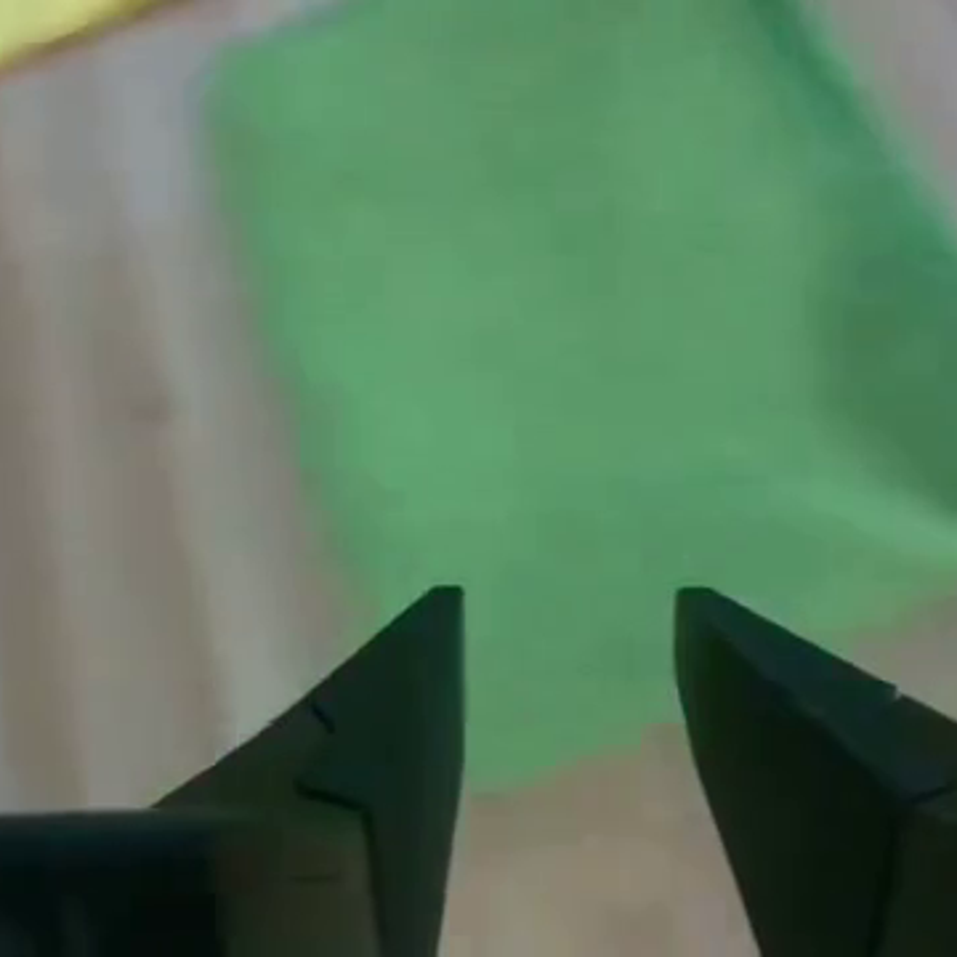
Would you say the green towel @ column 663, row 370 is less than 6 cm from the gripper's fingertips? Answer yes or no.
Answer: No.
